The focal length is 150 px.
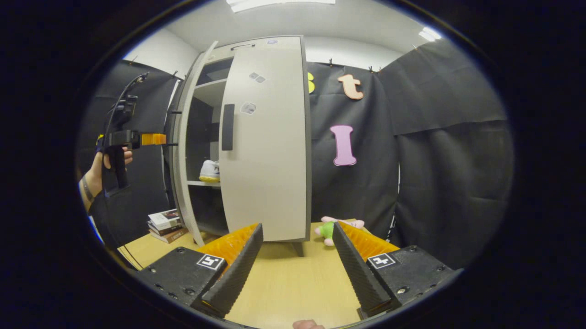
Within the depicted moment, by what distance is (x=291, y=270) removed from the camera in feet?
1.261

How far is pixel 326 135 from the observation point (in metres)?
0.950

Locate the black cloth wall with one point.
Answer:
(435, 160)

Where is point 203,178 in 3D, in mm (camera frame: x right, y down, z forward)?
(-308, 40, 428)

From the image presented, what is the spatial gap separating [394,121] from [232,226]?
124.3 centimetres

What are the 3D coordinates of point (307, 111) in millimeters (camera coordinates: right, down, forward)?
(42, -202, 426)

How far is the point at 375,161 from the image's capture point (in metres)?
0.944

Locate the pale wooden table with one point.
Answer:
(293, 293)

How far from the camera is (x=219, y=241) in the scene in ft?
0.312

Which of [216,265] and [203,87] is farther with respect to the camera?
[203,87]

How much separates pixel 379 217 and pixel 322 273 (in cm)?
86.7

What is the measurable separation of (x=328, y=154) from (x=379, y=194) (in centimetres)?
53.3

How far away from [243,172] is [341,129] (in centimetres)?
77.4

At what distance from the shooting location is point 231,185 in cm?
40.0

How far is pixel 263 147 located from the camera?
1.338 ft

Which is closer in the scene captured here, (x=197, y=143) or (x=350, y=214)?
(x=197, y=143)

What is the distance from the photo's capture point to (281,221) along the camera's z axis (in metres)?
0.431

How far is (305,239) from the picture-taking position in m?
0.443

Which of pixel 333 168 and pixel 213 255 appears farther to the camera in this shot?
pixel 333 168
